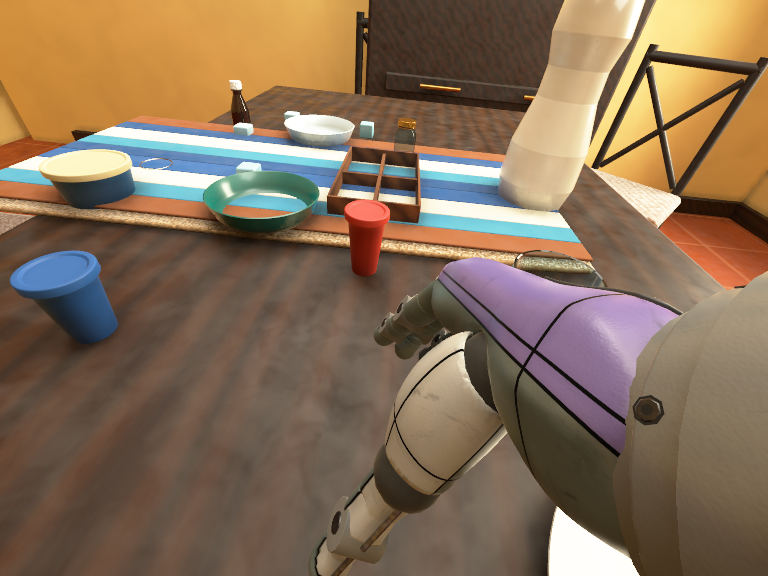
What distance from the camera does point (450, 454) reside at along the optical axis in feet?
0.289

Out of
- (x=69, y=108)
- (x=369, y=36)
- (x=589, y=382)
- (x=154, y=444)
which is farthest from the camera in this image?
(x=69, y=108)

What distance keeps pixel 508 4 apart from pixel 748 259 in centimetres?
219.0

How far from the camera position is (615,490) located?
50mm

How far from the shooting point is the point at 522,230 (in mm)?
526

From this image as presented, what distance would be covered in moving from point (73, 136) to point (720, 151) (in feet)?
15.746

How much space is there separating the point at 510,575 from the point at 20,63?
3.806 meters

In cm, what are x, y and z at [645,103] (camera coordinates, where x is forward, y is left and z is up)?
(225.0, -174.5, 123.1)

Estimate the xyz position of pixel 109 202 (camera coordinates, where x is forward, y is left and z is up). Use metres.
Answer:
(0.484, 0.394, 0.123)

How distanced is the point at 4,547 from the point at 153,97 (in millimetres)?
3065

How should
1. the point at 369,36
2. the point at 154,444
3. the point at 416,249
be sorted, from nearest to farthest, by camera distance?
1. the point at 154,444
2. the point at 416,249
3. the point at 369,36

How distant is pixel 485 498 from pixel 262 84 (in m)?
2.764

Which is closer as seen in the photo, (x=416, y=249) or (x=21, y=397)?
(x=21, y=397)

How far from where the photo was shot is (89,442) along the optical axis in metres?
0.249

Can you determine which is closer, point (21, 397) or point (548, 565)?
point (548, 565)

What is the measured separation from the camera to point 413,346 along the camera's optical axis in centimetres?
21.4

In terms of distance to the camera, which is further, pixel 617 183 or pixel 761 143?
pixel 761 143

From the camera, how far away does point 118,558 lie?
201 mm

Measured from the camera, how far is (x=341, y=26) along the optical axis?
210.0 centimetres

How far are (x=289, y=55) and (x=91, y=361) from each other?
251.6 cm

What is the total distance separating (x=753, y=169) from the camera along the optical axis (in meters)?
2.465

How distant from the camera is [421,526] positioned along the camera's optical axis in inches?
8.90

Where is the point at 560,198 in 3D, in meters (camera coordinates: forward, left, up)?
(0.572, -0.299, 0.152)
